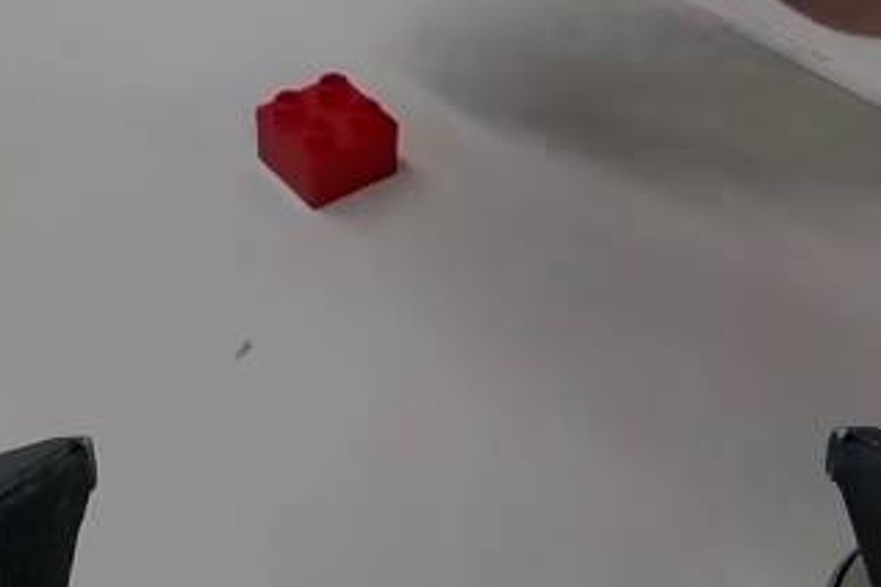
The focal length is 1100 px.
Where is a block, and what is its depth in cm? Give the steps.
Position in the image: (328, 137)
Edges: (270, 165), (383, 112)
Span in pixels = sqrt((383 - 270)**2 + (165 - 112)**2) = 125 px
Actual span ~ 3.6 cm
Distance = focal length * actual span / span in pixels = 1100 * 3.6 / 125 = 31.7 cm
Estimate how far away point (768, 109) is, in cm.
35.6
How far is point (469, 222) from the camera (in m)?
0.316
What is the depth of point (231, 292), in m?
0.295
